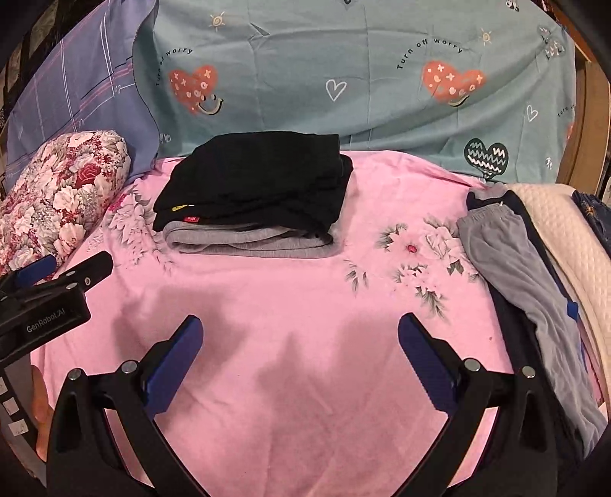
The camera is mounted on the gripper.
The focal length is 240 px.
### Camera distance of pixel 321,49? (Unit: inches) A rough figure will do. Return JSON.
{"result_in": 13}

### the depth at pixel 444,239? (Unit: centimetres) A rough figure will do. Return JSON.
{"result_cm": 33}

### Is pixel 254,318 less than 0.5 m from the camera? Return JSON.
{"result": true}

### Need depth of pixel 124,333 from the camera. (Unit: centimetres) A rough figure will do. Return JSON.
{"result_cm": 23}

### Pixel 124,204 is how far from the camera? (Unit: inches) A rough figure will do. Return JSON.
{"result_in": 17}

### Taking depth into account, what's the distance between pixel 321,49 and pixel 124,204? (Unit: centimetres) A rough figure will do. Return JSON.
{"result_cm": 54}

